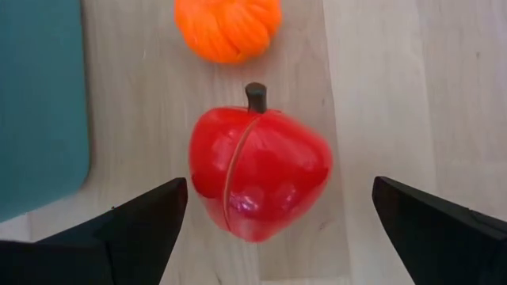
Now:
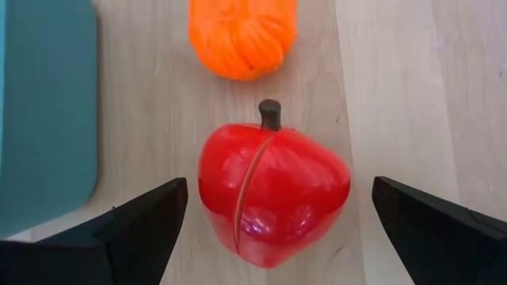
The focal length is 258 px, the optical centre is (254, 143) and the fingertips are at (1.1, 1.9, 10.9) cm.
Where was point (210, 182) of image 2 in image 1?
[200, 163]
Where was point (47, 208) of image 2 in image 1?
[42, 195]
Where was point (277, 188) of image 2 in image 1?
[263, 168]
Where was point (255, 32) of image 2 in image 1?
[241, 16]
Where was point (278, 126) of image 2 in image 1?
[264, 108]
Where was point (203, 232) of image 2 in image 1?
[195, 212]
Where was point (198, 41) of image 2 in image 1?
[185, 25]
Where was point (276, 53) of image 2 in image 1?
[261, 37]
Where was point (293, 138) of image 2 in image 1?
[278, 119]
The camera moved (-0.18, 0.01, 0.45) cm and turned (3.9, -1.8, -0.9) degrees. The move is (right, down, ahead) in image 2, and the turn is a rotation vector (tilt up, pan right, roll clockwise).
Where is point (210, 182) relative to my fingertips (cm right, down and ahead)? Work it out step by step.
Same point in image 1: (200, 163)
Lens distortion: small
Corrected for the turn = (200, 163) rotated by (-3.9, 1.8, 0.9) degrees = (208, 180)
Disparity in x = 208 - 210 = -2 px, too small to triangulate
Depth ≈ 8.9 cm
Right of the camera = (x - centre x) × depth / focal length = (210 - 254) × 8.9 / 258 = -1.5 cm
Down from the camera = (y - centre y) × depth / focal length = (182 - 143) × 8.9 / 258 = 1.3 cm
From the fingertips = (right, down, depth) - fingertips = (-1.5, 1.3, 8.9) - (1.1, 1.9, 10.9) = (-2.6, -0.6, -2.0) cm
Between the fingers? maybe
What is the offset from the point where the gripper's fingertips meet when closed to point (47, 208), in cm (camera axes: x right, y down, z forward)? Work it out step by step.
Same point in image 1: (42, 195)
Lens distortion: small
Corrected for the turn = (42, 195) rotated by (-3.9, 1.8, 0.9) degrees = (51, 209)
Disparity in x = 51 - 47 = 4 px, too small to triangulate
Depth ≈ 11.2 cm
Right of the camera = (x - centre x) × depth / focal length = (47 - 254) × 11.2 / 258 = -9.0 cm
Down from the camera = (y - centre y) × depth / focal length = (208 - 143) × 11.2 / 258 = 2.8 cm
From the fingertips = (right, down, depth) - fingertips = (-9.0, 2.8, 11.2) - (1.1, 1.9, 10.9) = (-10.1, 0.9, 0.3) cm
Between the fingers? no
